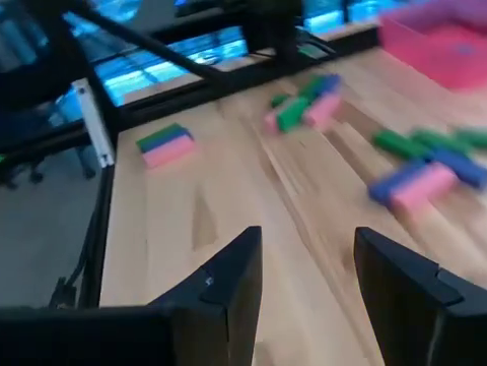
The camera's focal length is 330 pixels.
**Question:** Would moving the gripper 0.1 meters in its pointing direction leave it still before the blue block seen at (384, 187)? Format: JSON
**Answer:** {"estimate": true}

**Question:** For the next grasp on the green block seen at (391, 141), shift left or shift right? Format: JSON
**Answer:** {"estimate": "right"}

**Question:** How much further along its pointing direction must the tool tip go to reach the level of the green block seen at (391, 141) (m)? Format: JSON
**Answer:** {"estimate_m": 0.317}

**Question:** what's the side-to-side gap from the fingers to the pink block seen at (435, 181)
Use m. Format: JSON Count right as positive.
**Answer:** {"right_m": 0.150}

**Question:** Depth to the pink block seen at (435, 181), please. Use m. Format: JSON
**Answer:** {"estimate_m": 0.356}

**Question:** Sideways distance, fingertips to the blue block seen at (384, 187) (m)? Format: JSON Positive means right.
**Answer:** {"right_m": 0.095}

